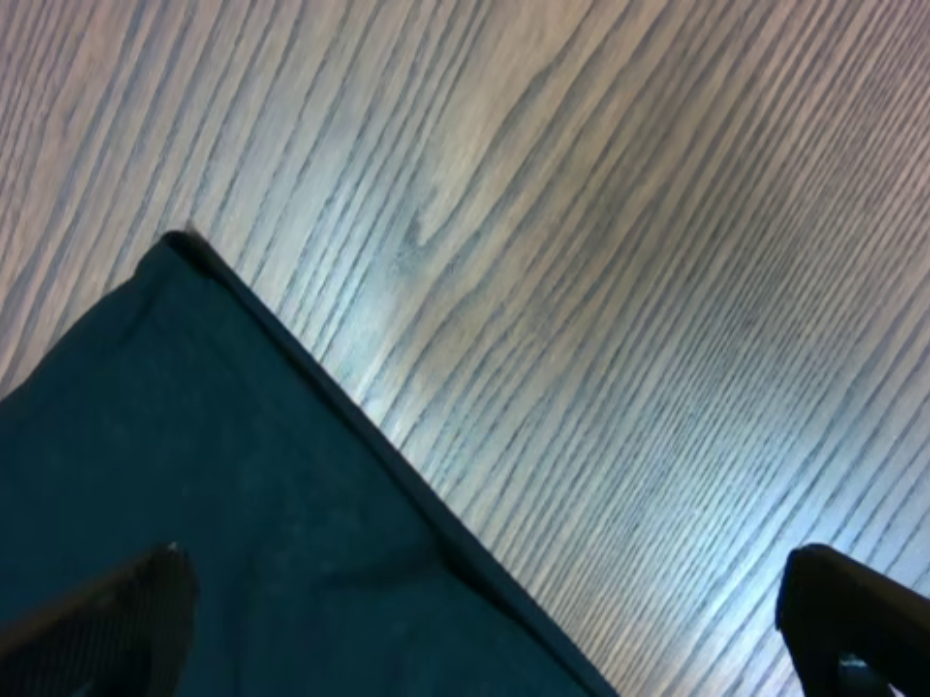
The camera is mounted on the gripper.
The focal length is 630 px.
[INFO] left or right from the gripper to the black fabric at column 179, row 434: left
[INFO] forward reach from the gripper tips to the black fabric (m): 0.125
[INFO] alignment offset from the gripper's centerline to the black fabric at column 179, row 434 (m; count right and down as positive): [-0.115, 0.055]
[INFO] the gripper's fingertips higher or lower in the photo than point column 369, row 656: higher
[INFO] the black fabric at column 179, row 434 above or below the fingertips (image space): above
